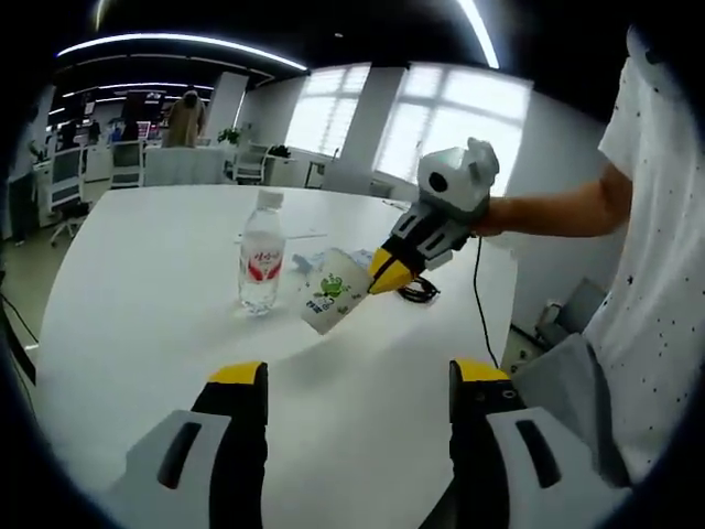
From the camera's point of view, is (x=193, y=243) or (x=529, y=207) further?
(x=193, y=243)

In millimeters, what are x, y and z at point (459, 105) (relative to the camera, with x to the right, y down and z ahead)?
(1193, -1851, 2091)

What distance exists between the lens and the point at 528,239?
1919 millimetres

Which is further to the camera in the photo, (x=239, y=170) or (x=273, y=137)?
(x=273, y=137)

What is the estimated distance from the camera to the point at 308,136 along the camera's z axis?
3.696m

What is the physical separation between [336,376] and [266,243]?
184 millimetres

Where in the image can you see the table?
[143,320]

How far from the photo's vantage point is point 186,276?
319 millimetres

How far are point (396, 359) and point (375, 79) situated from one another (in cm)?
368.4

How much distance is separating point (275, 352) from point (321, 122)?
13.558 feet

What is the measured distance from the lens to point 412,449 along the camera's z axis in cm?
18.6

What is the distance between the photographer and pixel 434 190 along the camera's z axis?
22.8 cm

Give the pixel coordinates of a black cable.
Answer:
(420, 292)

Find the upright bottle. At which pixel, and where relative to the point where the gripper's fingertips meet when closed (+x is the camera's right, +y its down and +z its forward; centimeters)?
(261, 254), offset (-11.6, -6.0, 14.2)

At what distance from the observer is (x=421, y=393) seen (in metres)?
0.265

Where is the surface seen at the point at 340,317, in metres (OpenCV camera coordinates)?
(-0.019, 0.059, 0.239)

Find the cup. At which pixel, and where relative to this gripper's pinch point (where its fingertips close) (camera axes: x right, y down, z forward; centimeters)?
(333, 292), offset (-2.3, -2.0, 10.6)

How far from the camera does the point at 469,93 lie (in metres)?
1.976

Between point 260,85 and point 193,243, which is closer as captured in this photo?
point 193,243

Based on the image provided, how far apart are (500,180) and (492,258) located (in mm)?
1360

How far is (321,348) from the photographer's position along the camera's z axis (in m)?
0.295
